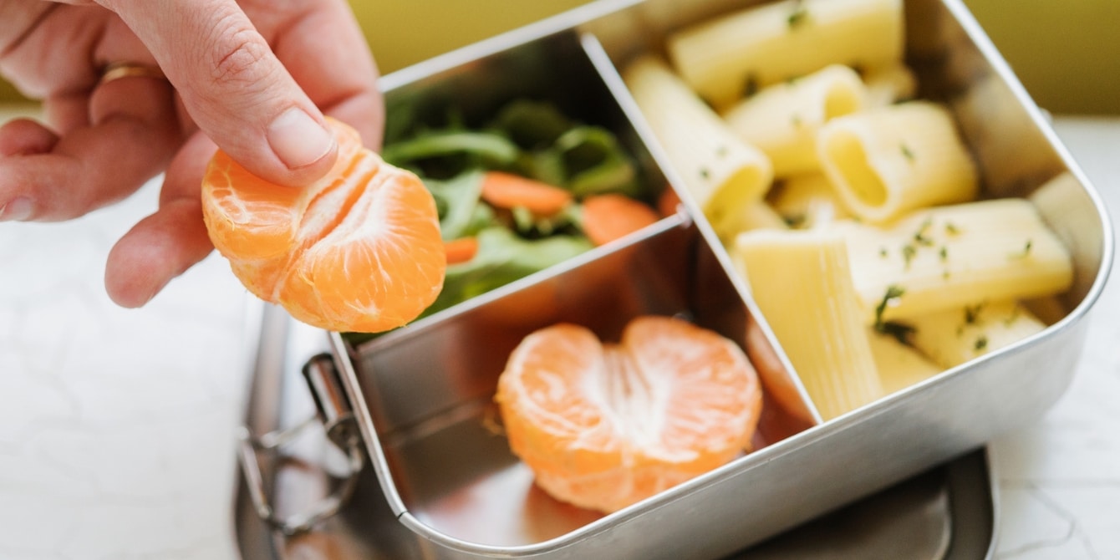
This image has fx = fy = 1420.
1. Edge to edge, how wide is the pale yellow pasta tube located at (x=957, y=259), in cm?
2.1 cm
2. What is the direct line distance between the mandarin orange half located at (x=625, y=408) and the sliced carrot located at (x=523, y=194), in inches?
2.4 in
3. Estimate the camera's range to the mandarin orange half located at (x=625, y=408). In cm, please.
30.1 cm
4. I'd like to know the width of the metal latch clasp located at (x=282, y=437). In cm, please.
2.7 cm
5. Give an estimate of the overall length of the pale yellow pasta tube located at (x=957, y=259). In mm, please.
46 mm
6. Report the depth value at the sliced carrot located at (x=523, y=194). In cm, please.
33.2 cm
